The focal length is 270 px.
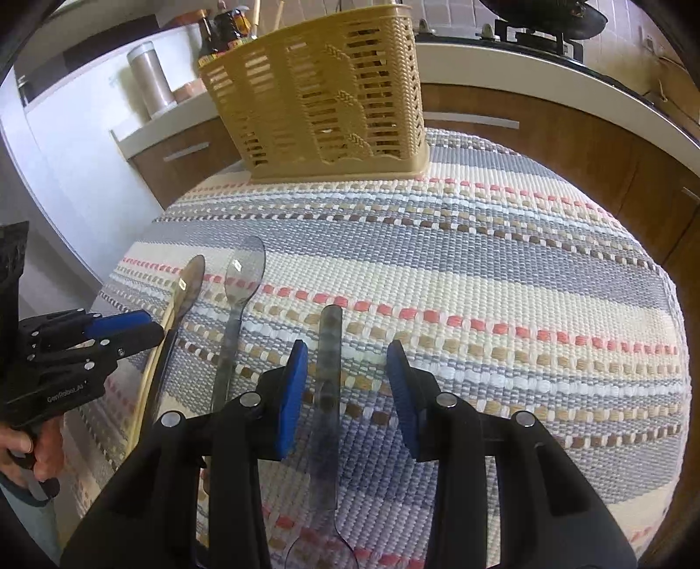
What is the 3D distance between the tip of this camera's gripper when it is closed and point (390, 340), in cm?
2.2

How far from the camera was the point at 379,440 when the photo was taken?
10.7 cm

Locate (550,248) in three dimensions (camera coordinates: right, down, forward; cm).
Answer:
(13.5, -2.4, 14.2)

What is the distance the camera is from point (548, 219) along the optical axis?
15.6 cm

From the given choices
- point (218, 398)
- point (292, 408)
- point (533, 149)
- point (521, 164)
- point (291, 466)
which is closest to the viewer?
point (292, 408)

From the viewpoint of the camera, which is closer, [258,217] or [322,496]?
[322,496]

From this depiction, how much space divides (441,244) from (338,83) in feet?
0.445

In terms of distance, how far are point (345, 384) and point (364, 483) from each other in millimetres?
51

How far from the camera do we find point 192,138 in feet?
1.218

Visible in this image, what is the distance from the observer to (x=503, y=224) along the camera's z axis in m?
0.162

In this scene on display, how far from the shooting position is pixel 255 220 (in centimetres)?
22.3

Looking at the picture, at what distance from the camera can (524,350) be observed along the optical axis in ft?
0.372

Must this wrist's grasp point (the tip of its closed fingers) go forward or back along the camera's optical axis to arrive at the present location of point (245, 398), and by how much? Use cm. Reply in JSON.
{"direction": "back", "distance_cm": 5.4}

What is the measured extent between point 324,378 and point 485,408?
8.0 cm

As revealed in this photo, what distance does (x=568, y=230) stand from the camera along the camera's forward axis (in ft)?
0.480

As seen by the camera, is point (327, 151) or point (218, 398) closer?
point (218, 398)

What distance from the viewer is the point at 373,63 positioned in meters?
0.135

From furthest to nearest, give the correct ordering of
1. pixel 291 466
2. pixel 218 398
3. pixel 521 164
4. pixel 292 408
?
pixel 521 164, pixel 218 398, pixel 291 466, pixel 292 408

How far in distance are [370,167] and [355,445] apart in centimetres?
20.3

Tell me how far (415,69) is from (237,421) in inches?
9.15

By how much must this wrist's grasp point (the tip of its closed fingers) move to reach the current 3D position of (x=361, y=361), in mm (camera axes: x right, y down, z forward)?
(5, 2, 2)

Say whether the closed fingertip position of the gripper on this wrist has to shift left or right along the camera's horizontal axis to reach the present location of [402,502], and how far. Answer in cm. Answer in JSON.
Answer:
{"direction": "right", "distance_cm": 2.2}

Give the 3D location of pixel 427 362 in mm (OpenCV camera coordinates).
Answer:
(38, 38, 124)

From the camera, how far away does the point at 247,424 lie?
65mm

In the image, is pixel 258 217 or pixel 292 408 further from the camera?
pixel 258 217

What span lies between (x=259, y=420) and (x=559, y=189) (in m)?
0.264

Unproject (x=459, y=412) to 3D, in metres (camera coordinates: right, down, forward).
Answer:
(0.031, 0.037, 0.066)
